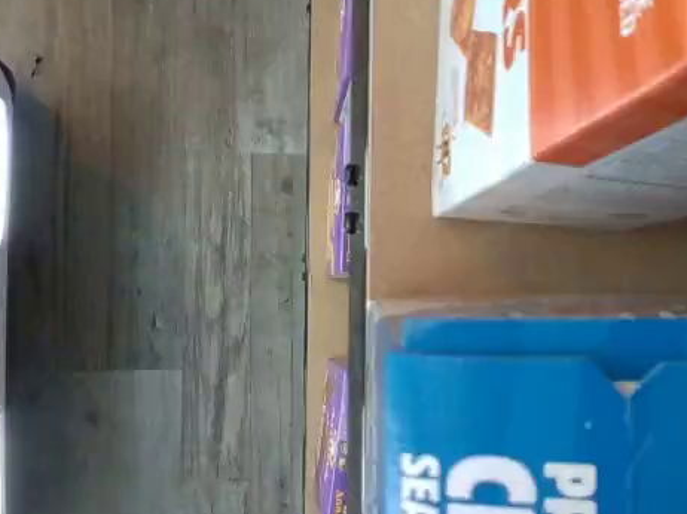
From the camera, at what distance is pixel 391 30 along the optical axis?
0.326 metres

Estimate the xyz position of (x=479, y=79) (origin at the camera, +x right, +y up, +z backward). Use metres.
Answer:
(0.038, 0.049, -0.245)

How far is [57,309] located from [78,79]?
0.258 metres

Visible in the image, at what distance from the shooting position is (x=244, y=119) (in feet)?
3.400

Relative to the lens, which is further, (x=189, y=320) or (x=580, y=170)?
(x=189, y=320)

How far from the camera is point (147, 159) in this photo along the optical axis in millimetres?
1026

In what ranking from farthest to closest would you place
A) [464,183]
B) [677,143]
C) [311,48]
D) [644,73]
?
[311,48], [464,183], [677,143], [644,73]

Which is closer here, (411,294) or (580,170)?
(580,170)

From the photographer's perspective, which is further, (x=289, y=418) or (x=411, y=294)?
(x=289, y=418)

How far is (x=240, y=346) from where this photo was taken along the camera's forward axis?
40.21 inches

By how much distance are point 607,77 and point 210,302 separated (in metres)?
0.899

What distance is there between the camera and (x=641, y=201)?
0.776 ft

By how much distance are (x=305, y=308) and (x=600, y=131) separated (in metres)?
0.829

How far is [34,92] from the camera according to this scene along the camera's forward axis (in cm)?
102.1

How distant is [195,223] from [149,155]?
0.304 feet

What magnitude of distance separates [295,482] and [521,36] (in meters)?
0.874

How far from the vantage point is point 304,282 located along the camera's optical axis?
1.028 m

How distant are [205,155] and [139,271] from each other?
150 mm

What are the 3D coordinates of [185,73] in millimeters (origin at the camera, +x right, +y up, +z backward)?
(-180, 210, -1034)

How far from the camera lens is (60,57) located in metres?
1.025

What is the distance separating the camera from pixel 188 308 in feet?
3.347

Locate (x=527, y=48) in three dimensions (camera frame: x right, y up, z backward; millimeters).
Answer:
(41, 47, -197)

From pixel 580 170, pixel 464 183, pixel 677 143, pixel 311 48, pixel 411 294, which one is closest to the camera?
pixel 677 143
